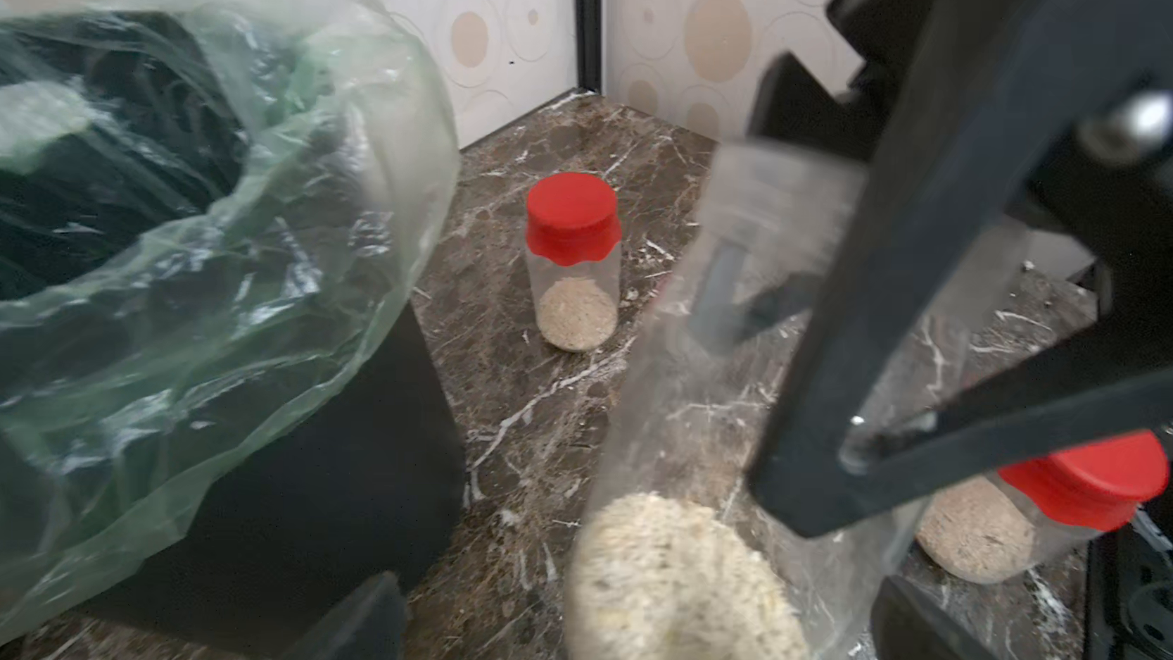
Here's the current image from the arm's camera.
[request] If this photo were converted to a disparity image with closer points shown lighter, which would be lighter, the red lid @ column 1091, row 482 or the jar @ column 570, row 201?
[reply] The red lid
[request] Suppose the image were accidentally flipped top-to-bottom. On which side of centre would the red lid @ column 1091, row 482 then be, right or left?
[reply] Right
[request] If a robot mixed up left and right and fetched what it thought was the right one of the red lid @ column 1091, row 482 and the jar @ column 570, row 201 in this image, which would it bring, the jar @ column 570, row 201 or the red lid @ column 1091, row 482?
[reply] The jar
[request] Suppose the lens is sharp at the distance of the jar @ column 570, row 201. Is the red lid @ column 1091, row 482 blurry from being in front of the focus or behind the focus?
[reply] In front of the focus
